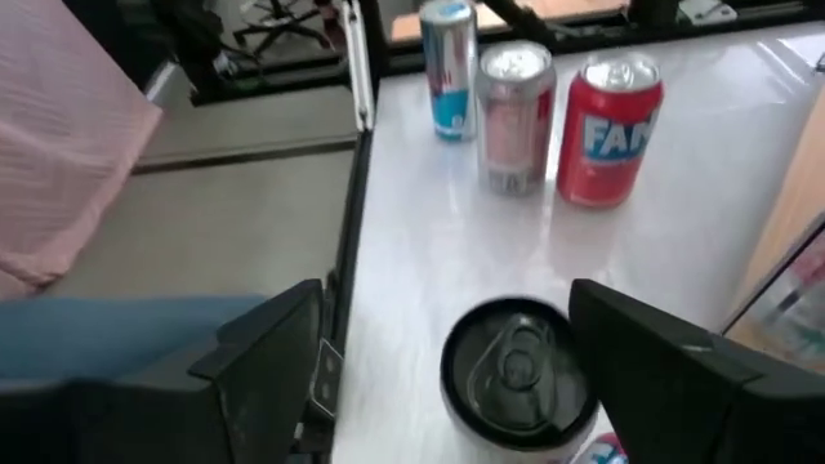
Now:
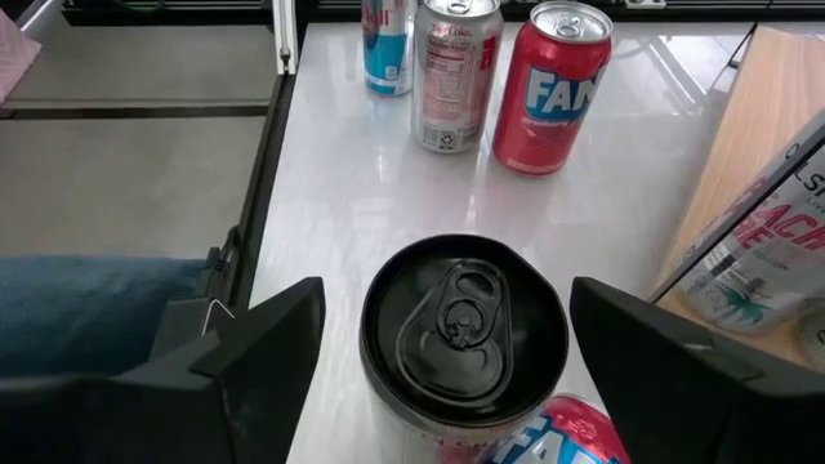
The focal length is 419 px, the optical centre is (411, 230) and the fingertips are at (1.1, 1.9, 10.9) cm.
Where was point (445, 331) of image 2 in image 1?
[504, 375]
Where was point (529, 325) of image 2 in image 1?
[569, 370]
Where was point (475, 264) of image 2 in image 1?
[527, 320]
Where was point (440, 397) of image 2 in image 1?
[502, 428]
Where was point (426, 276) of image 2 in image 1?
[491, 330]
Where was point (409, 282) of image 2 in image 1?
[477, 336]
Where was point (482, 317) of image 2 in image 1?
[533, 364]
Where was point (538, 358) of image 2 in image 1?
[576, 397]
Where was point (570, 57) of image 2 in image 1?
[621, 105]
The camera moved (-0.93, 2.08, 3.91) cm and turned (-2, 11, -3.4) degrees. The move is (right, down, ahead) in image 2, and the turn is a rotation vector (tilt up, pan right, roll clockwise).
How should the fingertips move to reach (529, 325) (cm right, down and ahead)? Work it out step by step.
Same point in image 1: (569, 370)
Lens distortion: small
Corrected for the turn = (569, 370) rotated by (2, -11, 3.4) degrees = (474, 354)
Shift in x = 474 − 529 = -55 px
Pixels from centre = 474 − 411 = 63 px
Depth = (focal length × move right − pixels from centre × move ahead) / shift = (419 × (-0.93) − 63 × 3.91) / (-55) = (-389.67 − 246.33) / (-55) = -636 / (-55) = 11.6 cm
Right of the camera = (x − centre x) × depth / focal length = (529 − 411) × 11.6 / 419 = 3.3 cm
Down from the camera = (y − centre y) × depth / focal length = (325 − 230) × 11.6 / 419 = 2.6 cm
Offset = (right, down, depth) − fingertips = (3.3, 2.6, 11.6) − (1.1, 1.9, 10.9) = (2.2, 0.7, 0.7) cm
Would closing now pinch that exact spot? maybe
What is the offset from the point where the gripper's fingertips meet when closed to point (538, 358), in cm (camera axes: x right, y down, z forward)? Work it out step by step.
Same point in image 1: (576, 397)
Lens distortion: small
Corrected for the turn = (576, 397) rotated by (2, -11, 3.4) degrees = (478, 379)
Shift in x = 478 − 538 = -60 px
Pixels from centre = 478 − 411 = 67 px
Depth = (focal length × move right − pixels from centre × move ahead) / shift = (419 × (-0.93) − 67 × 3.91) / (-60) = (-389.67 − 261.97) / (-60) = -651.64 / (-60) = 10.9 cm
Right of the camera = (x − centre x) × depth / focal length = (538 − 411) × 10.9 / 419 = 3.3 cm
Down from the camera = (y − centre y) × depth / focal length = (358 − 230) × 10.9 / 419 = 3.3 cm
Offset = (right, down, depth) − fingertips = (3.3, 3.3, 10.9) − (1.1, 1.9, 10.9) = (2.2, 1.4, 0.0) cm
Would closing now pinch that exact spot? maybe
